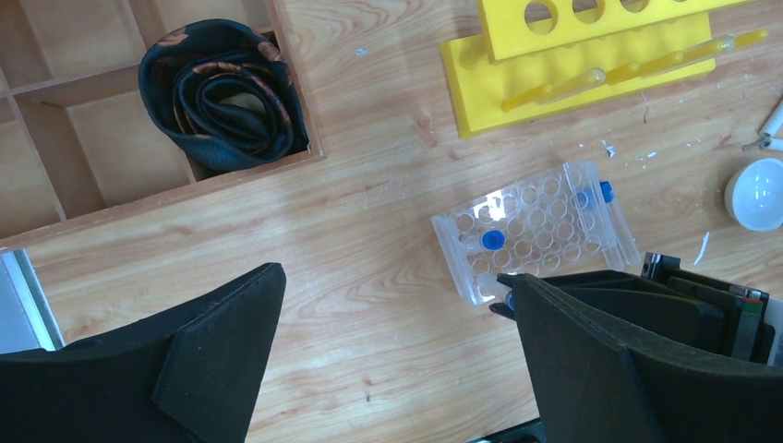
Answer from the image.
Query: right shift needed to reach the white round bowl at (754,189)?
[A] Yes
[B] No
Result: A
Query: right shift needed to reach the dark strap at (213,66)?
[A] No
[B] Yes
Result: A
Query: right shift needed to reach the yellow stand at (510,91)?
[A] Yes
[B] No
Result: A
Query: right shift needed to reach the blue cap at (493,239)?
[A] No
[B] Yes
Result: B
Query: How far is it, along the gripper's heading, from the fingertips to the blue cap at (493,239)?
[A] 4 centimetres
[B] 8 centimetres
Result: B
